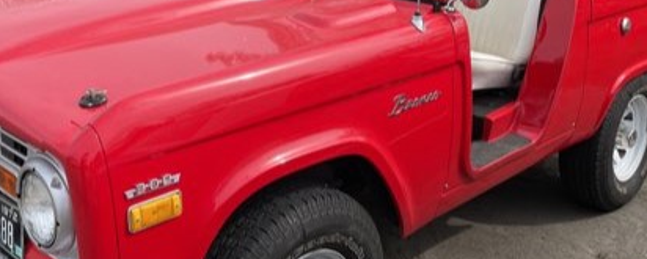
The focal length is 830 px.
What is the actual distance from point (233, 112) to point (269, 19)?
652mm

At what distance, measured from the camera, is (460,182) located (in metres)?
3.13

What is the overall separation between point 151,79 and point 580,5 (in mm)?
1986

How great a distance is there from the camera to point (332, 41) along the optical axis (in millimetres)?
2517

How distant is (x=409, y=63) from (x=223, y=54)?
627 mm

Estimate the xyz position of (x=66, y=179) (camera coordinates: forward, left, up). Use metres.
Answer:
(1.97, 0.61, -0.12)

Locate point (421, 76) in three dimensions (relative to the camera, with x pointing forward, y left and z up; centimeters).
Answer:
(274, -32, 18)

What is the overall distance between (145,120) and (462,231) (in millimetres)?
2360

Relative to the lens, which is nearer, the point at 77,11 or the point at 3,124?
the point at 3,124

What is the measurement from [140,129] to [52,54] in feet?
1.96

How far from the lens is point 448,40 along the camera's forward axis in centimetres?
283

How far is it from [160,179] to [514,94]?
85.2 inches

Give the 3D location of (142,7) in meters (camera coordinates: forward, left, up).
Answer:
(2.83, 0.62, 0.42)

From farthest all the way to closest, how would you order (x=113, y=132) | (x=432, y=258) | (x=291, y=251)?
(x=432, y=258) > (x=291, y=251) > (x=113, y=132)

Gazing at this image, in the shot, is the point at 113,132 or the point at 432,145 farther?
the point at 432,145

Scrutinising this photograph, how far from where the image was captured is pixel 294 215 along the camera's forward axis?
2394 mm

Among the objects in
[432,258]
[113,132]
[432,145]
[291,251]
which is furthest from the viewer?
[432,258]

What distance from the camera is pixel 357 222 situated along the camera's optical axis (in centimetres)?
260

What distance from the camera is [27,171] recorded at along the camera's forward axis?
209 cm

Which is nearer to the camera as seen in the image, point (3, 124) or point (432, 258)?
point (3, 124)

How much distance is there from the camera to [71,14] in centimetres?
274

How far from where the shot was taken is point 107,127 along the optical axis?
196cm

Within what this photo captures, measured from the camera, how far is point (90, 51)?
245 centimetres
